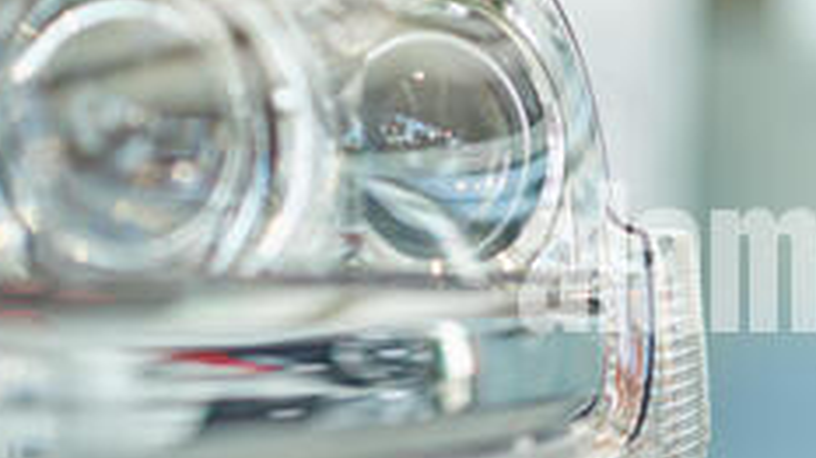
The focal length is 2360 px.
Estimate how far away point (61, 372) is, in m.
0.58
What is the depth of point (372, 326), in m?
0.64
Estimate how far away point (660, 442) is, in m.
0.74
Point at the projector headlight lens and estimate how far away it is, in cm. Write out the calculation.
Location: (131, 134)
Edges: (71, 5), (194, 267)
Size in pixels = sqrt((194 - 71)**2 + (267 - 5)**2) = 289 px
Actual size ~ 7.5 cm
Depth = focal length * actual size / size in pixels = 2360 * 7.5 / 289 = 61.2 cm
